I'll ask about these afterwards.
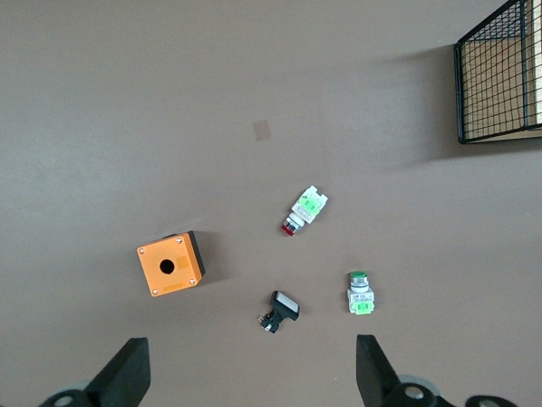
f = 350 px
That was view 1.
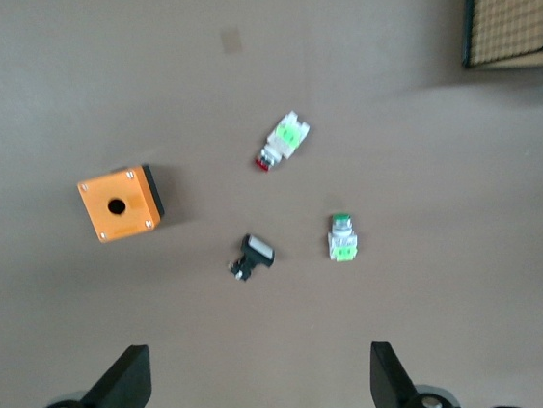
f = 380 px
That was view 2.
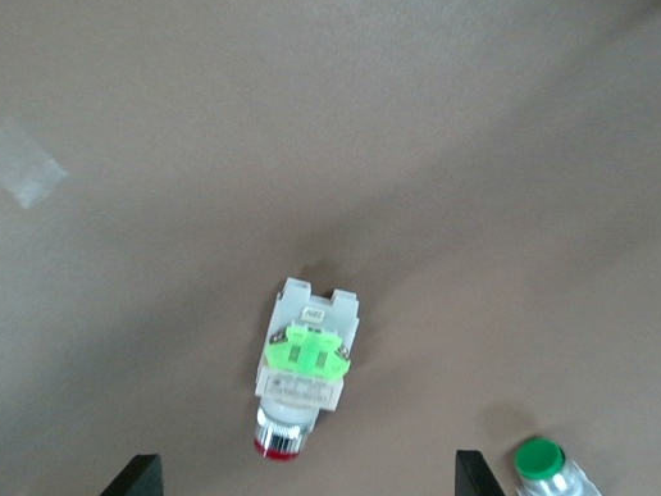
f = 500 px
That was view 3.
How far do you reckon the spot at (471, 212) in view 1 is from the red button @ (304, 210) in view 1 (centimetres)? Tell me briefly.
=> Estimated: 27.7 centimetres.
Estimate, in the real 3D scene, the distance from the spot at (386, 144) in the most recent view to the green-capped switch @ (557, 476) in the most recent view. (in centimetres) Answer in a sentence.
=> It comes to 18.3 centimetres.
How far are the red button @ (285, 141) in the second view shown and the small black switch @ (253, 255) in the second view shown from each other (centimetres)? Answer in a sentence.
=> They're about 16.2 centimetres apart.
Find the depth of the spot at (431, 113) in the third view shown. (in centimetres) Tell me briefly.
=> Depth: 21.3 centimetres.
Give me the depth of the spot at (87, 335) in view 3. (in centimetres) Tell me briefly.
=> 22.5 centimetres or so.
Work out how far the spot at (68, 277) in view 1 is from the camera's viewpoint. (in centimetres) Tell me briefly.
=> Around 58.2 centimetres.
